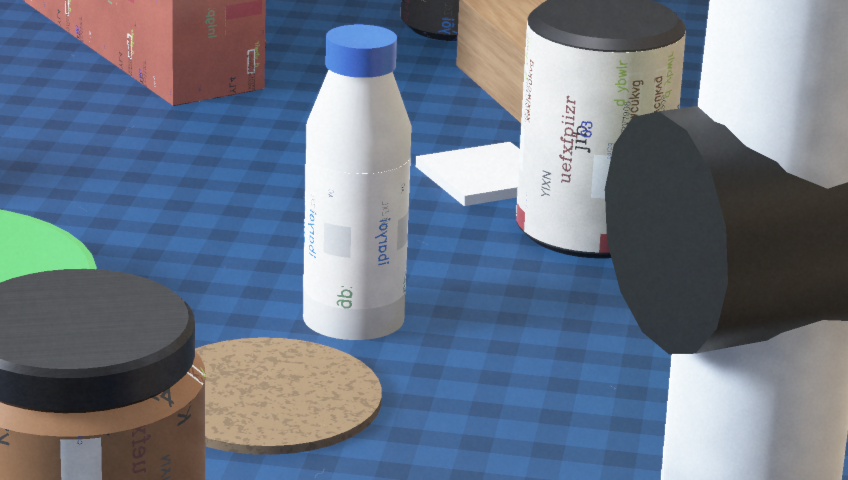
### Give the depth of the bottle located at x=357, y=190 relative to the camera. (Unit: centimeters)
104.5 centimetres

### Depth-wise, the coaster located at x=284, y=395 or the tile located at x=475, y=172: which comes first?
the coaster

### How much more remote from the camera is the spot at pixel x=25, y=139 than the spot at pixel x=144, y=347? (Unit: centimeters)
52.5 centimetres

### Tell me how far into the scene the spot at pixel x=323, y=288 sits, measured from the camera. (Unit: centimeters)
106.9 centimetres

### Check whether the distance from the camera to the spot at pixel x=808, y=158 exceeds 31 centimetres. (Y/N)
Y

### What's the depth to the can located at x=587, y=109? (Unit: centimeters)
112.8 centimetres

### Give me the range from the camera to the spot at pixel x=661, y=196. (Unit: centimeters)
76.1 centimetres

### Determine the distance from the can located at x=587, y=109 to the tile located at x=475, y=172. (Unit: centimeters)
12.3 centimetres

